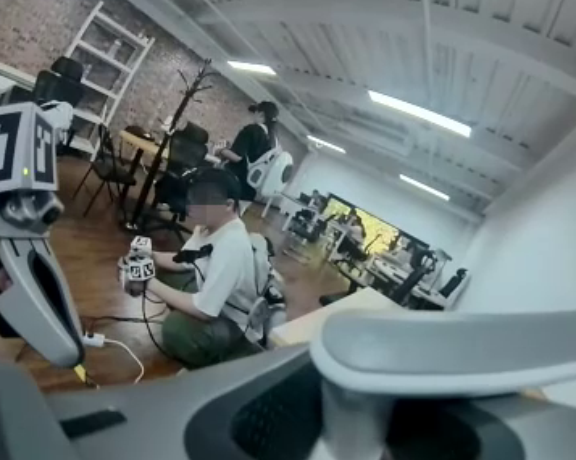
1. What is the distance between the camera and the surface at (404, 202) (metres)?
4.33
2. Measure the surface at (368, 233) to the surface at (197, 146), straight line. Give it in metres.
3.37
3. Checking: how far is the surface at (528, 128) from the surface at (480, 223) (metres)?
2.26
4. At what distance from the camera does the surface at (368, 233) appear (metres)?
4.59
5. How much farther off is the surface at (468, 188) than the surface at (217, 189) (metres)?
2.61
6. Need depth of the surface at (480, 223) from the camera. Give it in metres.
3.57
